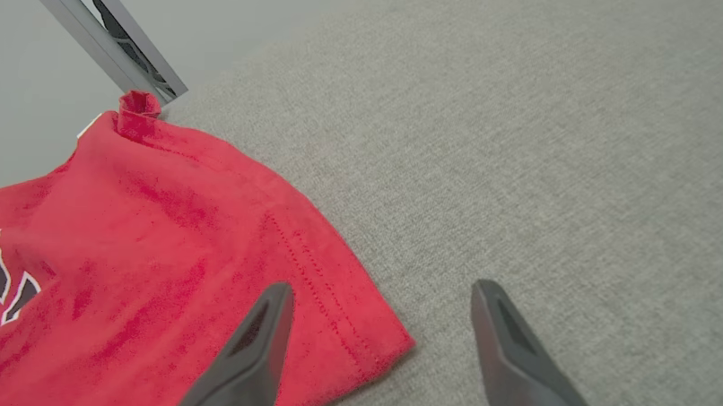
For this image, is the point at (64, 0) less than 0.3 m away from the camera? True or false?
False
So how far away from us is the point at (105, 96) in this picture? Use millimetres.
615 mm
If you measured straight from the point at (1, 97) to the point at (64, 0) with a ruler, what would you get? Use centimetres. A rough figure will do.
17 cm
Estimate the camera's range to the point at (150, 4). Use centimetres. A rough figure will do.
59 cm
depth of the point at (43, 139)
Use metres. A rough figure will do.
0.61 m
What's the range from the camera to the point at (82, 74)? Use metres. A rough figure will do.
0.59 m
